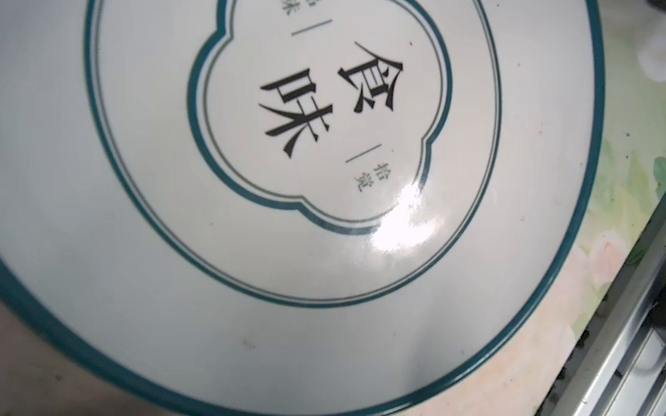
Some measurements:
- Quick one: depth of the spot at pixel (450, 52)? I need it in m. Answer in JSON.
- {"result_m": 0.136}
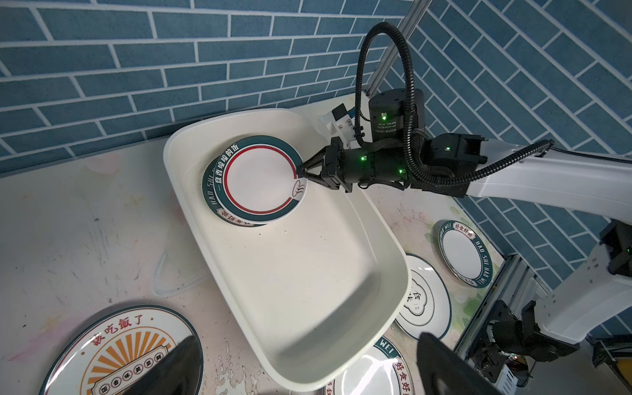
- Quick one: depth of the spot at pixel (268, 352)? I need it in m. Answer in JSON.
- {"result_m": 0.365}
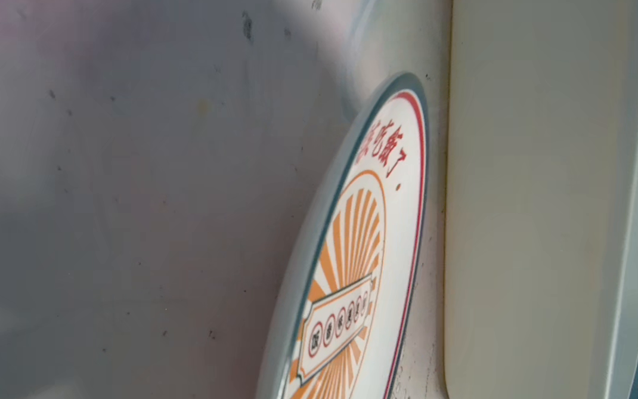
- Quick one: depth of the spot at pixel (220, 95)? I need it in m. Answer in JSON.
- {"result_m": 0.135}
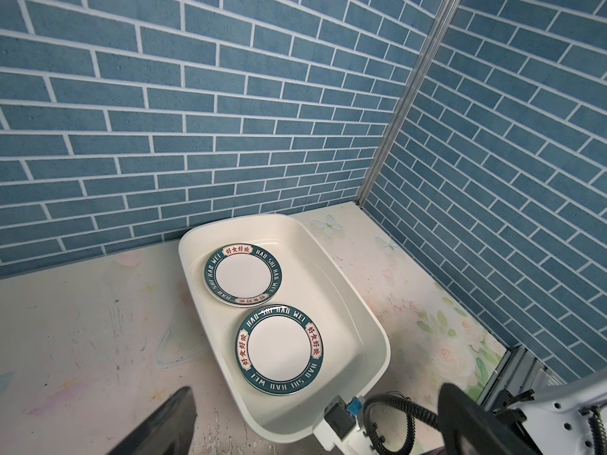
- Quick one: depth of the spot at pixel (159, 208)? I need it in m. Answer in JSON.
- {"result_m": 0.628}
